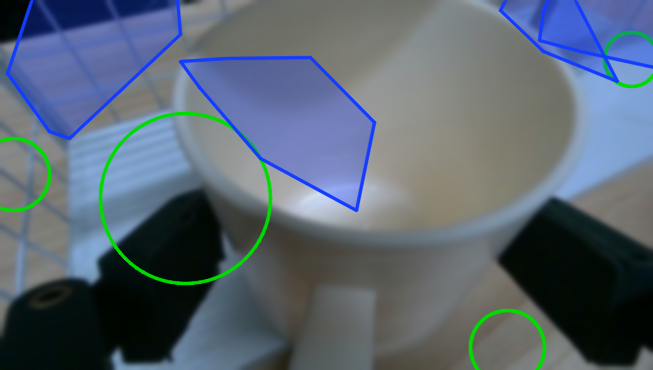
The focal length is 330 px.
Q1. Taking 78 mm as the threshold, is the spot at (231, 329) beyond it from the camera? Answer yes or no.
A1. Yes.

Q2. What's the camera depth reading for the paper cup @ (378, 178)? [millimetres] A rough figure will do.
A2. 139 mm.

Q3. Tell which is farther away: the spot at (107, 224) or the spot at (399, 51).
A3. The spot at (107, 224).

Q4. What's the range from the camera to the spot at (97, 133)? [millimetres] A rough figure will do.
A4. 185 mm.

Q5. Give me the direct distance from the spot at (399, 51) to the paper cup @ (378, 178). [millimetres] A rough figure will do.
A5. 55 mm.

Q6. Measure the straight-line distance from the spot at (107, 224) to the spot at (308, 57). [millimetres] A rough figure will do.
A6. 122 mm.

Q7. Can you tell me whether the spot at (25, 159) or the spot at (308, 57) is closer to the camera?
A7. The spot at (308, 57).

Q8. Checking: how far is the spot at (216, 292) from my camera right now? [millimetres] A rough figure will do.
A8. 133 mm.

